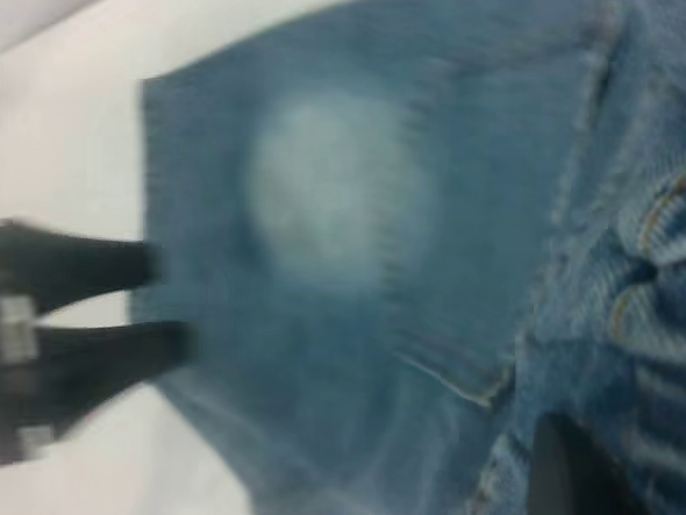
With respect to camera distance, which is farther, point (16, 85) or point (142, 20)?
point (16, 85)

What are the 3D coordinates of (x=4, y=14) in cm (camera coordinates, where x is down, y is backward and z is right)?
(-27.1, -80.0, -37.8)

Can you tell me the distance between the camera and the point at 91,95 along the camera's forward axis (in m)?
0.616

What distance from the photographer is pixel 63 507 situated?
602mm

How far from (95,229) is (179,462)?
22.8 cm

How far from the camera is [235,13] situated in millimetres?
434

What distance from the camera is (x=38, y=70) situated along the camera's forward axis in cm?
74.3

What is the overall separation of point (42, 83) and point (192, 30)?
1.066ft

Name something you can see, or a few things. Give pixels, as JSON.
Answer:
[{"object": "gathered waistband", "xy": [685, 381]}]

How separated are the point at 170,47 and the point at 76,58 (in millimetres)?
196

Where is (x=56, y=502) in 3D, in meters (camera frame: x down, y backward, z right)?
(0.214, -0.615, -0.249)

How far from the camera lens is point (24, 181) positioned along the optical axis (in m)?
0.748

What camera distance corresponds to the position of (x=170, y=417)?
468 millimetres

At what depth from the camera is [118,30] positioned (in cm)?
57.8

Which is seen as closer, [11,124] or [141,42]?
[141,42]

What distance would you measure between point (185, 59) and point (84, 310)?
237 millimetres

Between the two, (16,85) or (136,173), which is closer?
(136,173)

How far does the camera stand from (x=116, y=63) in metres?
0.575
